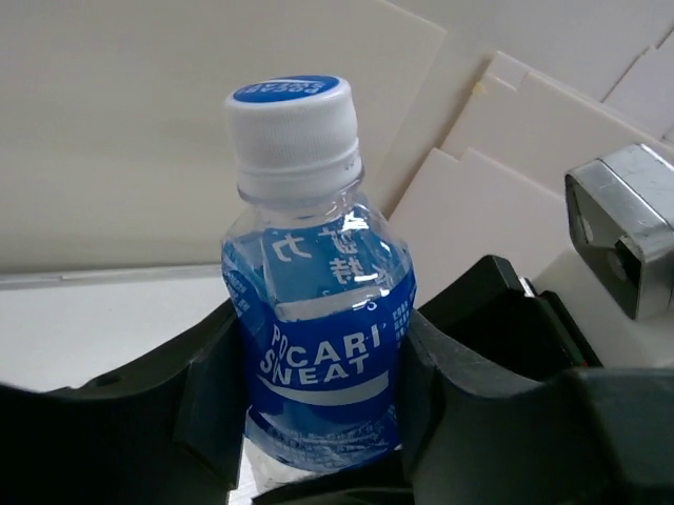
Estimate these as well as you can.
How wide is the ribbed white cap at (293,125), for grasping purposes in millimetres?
30 mm
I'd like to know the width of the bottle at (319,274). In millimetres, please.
49 mm
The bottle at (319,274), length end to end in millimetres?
108 mm
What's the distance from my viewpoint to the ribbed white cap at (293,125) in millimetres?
92 mm
